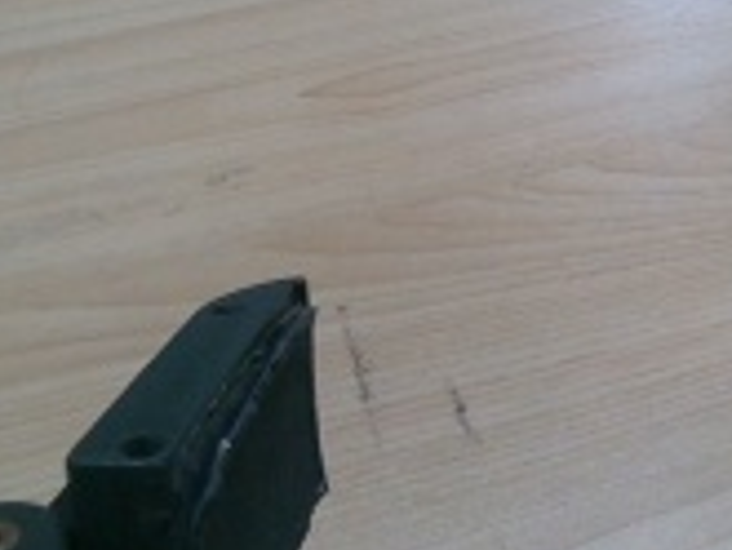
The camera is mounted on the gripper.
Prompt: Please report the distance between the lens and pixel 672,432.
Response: 8.6 inches

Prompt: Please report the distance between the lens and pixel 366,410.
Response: 9.0 inches

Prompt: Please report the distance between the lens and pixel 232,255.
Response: 10.2 inches

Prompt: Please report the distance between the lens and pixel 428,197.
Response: 10.5 inches

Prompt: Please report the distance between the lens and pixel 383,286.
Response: 9.9 inches

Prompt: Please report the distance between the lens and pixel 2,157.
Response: 11.2 inches

